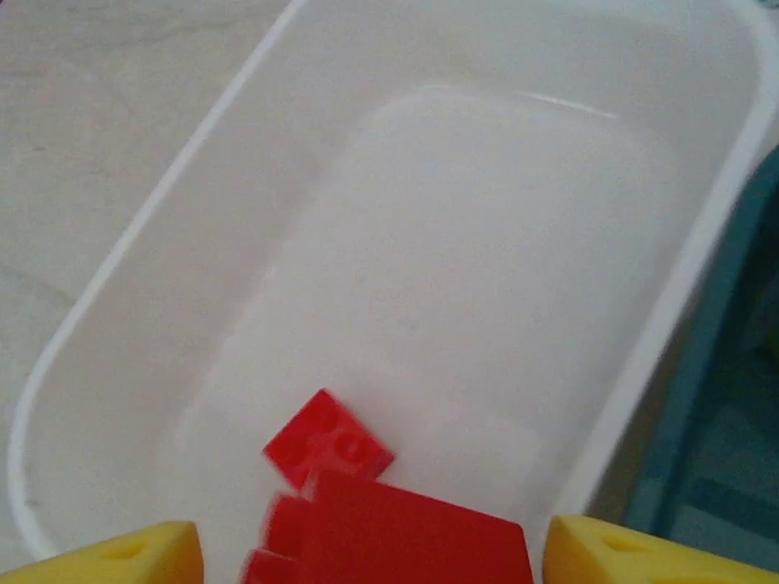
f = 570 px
- Is the dark teal plastic tub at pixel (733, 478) leftwards compared to the claw?
- no
- how much further does the gripper need to advance to be level with the dark teal plastic tub
(Unit: cm) Answer in a sentence.
- Only counting the approach direction, the dark teal plastic tub is forward of the fingertip plane by 6.6 centimetres.
